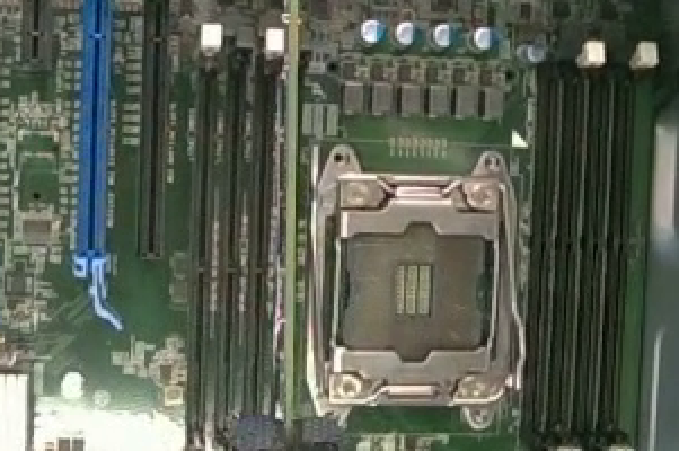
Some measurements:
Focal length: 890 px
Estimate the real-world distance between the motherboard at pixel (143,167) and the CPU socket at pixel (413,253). 10.3 cm
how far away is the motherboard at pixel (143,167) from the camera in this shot 31.3 cm
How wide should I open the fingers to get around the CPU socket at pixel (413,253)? 7.8 cm
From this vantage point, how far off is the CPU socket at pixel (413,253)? 32.4 cm
